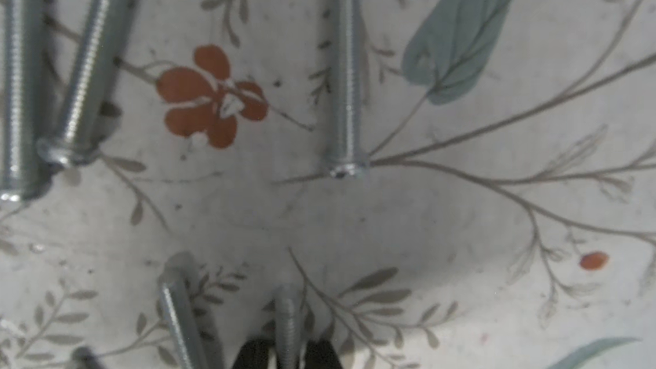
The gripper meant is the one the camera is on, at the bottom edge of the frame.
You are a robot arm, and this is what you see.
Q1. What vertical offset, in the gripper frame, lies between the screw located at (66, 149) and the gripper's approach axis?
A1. Up: 6 cm.

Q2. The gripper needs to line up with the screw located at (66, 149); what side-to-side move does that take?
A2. Left: 4 cm.

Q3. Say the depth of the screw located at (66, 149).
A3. Around 7 cm.

